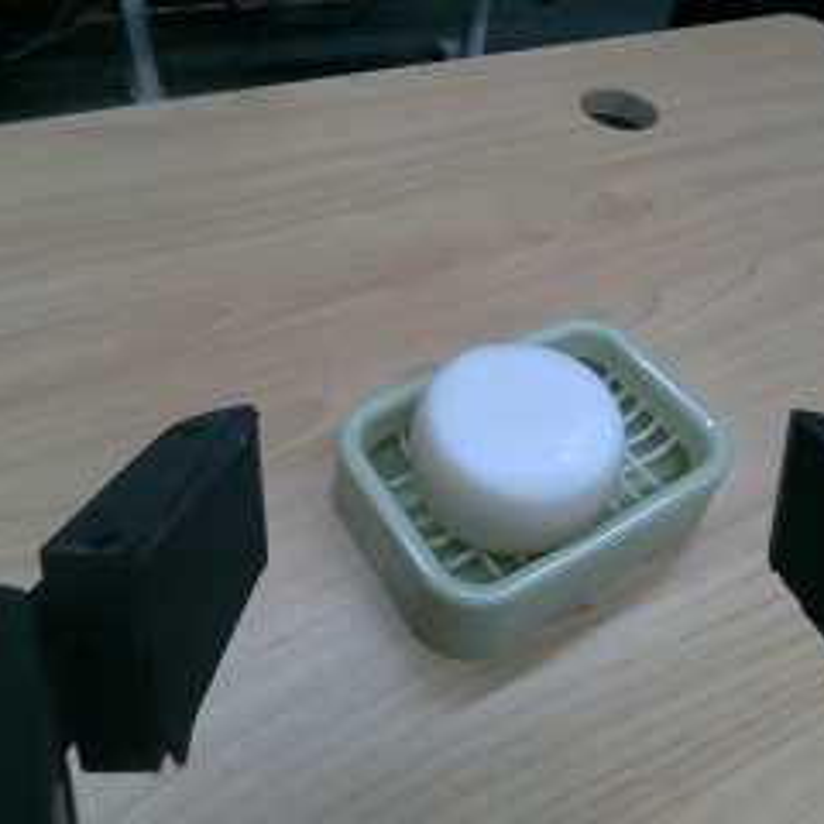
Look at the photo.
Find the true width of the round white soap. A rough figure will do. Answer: 6 cm.
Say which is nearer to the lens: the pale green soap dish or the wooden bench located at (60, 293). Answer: The pale green soap dish.
